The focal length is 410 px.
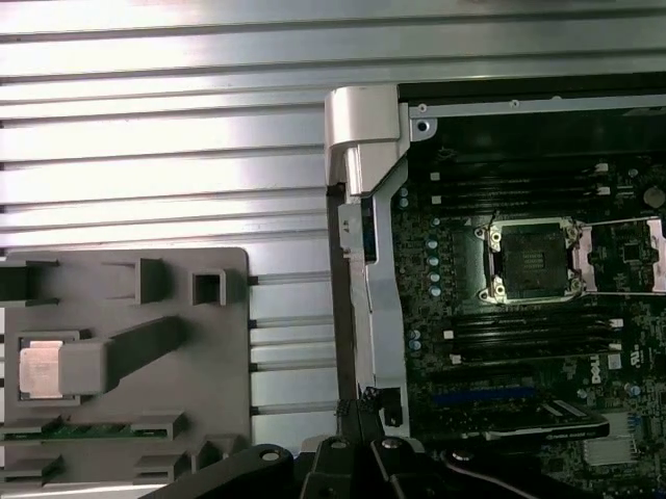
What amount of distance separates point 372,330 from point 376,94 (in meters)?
0.122

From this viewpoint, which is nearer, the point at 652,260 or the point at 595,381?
the point at 652,260

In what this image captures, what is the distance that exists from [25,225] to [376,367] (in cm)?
36.0

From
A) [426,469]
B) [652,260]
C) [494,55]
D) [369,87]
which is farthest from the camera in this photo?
[494,55]

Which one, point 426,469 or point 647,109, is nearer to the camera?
point 426,469

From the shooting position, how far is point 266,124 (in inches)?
15.10

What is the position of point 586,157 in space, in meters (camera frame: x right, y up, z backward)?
(0.228, 0.088, -0.366)

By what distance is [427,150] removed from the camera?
318 millimetres

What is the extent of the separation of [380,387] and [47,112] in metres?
0.392

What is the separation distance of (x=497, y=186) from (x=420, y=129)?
0.586ft

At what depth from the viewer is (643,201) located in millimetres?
367

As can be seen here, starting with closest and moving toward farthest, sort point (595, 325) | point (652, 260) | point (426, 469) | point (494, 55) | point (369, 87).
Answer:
point (426, 469) < point (369, 87) < point (652, 260) < point (595, 325) < point (494, 55)

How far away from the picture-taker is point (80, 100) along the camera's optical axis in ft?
1.252

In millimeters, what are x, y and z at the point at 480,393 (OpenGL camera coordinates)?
(129, -120, -356)

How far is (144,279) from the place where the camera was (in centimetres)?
34.0

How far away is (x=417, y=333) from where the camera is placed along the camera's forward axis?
35.4 cm

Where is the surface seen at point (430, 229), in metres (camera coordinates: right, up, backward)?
(0.087, 0.023, -0.365)

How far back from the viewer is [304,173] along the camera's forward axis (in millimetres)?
383

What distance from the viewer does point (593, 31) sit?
38.7cm

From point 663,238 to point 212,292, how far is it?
36.4 cm

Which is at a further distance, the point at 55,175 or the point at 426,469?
the point at 55,175

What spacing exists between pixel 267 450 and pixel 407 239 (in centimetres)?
27.9

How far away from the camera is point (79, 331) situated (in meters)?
0.359
